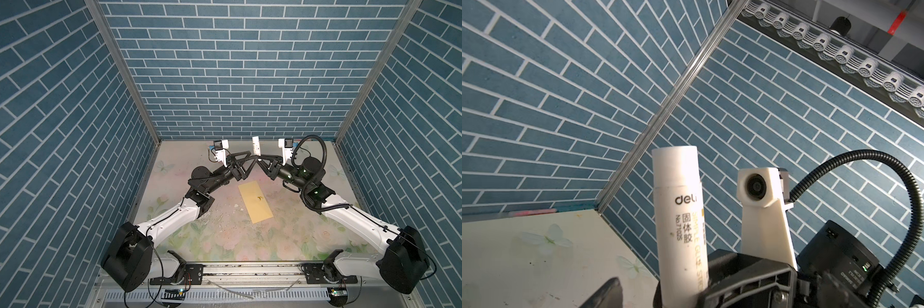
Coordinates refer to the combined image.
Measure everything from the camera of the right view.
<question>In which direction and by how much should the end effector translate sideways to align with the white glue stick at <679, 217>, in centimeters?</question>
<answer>Estimate: 2 centimeters left.</answer>
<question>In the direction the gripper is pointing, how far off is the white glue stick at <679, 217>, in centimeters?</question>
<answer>The white glue stick at <679, 217> is 2 centimeters ahead.</answer>
